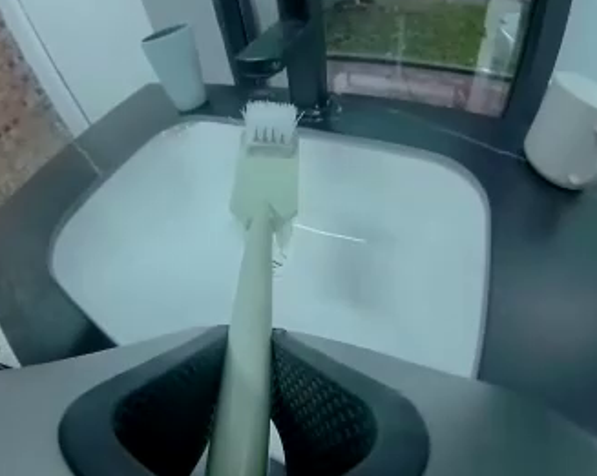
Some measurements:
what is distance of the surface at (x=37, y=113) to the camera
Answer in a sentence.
The estimated depth of the surface at (x=37, y=113) from the camera is 1.68 meters.
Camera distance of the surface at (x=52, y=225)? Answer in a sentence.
The surface at (x=52, y=225) appears at a camera distance of 0.32 meters.
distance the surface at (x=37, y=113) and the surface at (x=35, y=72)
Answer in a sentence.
A straight line from the surface at (x=37, y=113) to the surface at (x=35, y=72) would be 0.41 meters long.
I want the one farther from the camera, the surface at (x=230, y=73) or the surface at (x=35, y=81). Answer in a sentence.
Of the surface at (x=230, y=73) and the surface at (x=35, y=81), the more remote from the camera is the surface at (x=35, y=81).
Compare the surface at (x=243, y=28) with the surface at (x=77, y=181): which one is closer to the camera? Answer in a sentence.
Measured from the camera, the closer of the surface at (x=243, y=28) and the surface at (x=77, y=181) is the surface at (x=77, y=181).
